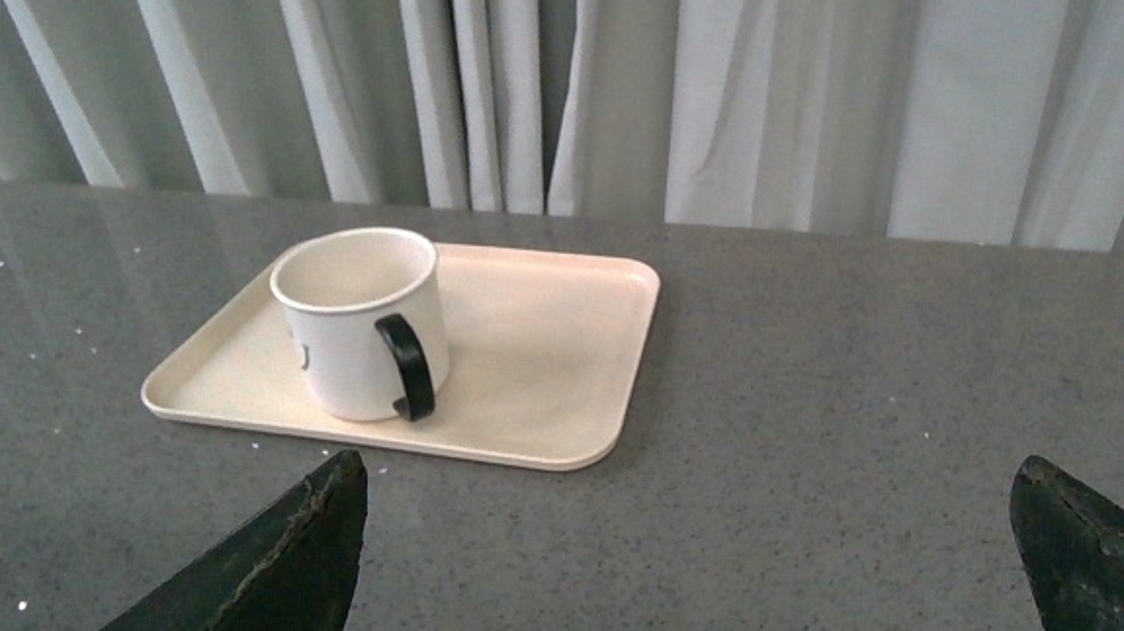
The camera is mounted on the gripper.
> How wide should I open the fingers to get around the mug seen at <397, 331> in centimeters?
8.4
> Where along the depth axis is the mug seen at <397, 331>, counting from the camera in centimeters?
41.6
